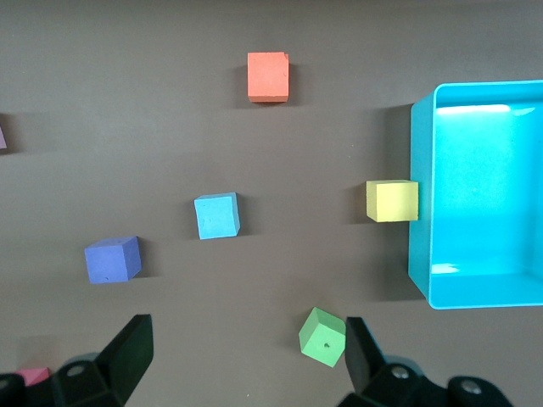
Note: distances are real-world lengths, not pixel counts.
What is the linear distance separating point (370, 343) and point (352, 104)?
0.474 metres

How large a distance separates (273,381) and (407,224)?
0.377m

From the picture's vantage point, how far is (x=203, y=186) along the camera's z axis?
1.822ft

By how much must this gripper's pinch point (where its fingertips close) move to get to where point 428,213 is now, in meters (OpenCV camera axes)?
(0.234, -0.048, 0.309)

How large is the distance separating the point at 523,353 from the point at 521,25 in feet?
1.860

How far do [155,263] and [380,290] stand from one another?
1.311 ft

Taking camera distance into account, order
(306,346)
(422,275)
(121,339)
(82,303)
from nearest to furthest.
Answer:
(121,339) → (422,275) → (306,346) → (82,303)

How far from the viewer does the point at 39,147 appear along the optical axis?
546 millimetres

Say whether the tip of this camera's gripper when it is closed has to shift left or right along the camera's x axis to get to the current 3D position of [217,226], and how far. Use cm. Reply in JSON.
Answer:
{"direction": "left", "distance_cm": 7.5}

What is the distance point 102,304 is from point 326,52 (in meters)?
0.582

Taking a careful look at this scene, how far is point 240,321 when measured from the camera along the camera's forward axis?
0.591m

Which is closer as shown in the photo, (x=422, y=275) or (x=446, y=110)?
(x=422, y=275)

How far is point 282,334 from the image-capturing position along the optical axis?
594 mm

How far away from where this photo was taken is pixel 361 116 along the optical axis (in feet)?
1.765

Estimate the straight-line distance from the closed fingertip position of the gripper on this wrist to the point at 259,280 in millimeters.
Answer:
422

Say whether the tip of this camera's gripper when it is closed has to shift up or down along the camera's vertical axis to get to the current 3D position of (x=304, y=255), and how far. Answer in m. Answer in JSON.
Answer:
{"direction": "down", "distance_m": 0.029}

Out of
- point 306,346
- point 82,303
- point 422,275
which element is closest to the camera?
point 422,275

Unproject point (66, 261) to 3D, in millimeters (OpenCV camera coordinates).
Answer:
(-365, 100, 575)

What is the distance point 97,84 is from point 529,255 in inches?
30.90

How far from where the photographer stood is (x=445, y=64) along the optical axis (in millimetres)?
526

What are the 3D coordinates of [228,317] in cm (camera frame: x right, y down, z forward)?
(-8.1, 20.3, 59.0)

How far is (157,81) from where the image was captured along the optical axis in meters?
0.530

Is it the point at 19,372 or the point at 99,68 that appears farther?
the point at 19,372

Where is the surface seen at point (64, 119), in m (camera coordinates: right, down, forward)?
(-0.347, -0.142, 0.539)

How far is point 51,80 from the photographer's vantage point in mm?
530

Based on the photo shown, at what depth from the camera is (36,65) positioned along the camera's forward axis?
0.527m

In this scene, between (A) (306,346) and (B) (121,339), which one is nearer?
(B) (121,339)
